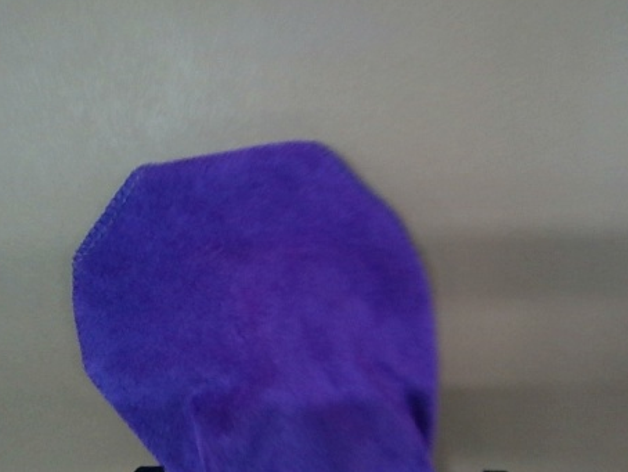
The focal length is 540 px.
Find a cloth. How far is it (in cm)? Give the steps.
Location: (252, 303)
Endpoints: (119, 413), (435, 363)
Span in pixels = sqrt((435 - 119)^2 + (413 - 363)^2) = 320 px
True span: about 15.1 cm
Depth = focal length * true span / span in pixels = 540 * 15.1 / 320 = 25.5 cm
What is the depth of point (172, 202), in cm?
23.7
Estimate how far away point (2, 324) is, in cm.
25.3
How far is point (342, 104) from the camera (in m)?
0.229
